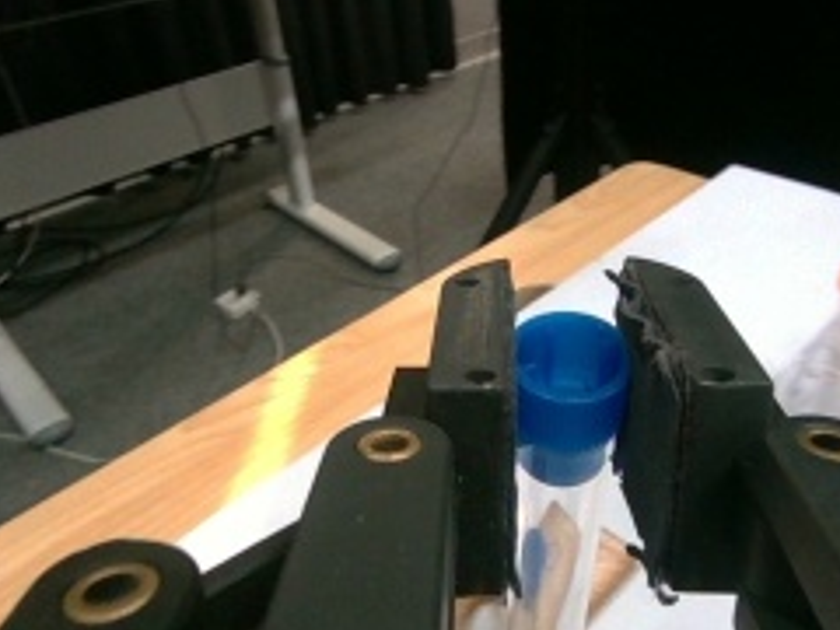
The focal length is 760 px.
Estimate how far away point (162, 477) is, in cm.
41.8
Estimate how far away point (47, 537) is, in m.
0.39
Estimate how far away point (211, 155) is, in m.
2.20
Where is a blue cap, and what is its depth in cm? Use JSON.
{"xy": [568, 344], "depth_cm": 9.7}
